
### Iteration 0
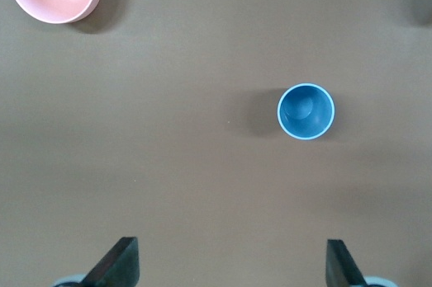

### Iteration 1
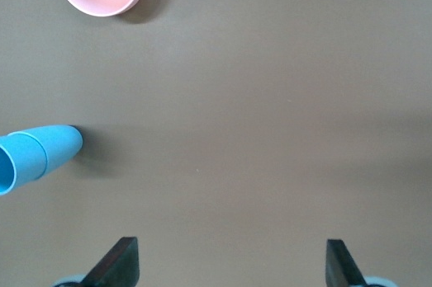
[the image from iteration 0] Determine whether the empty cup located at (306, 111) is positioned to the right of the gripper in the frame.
Yes
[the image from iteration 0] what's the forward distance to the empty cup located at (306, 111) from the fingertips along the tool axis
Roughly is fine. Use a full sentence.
Counting only the direction the gripper points, the empty cup located at (306, 111) is ahead of the jaw tips by 39 centimeters.
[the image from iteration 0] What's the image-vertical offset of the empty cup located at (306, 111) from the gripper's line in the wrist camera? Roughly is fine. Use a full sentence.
For the arm to point straight at the empty cup located at (306, 111), its up/down shift in the gripper's own frame is 5 centimeters up.
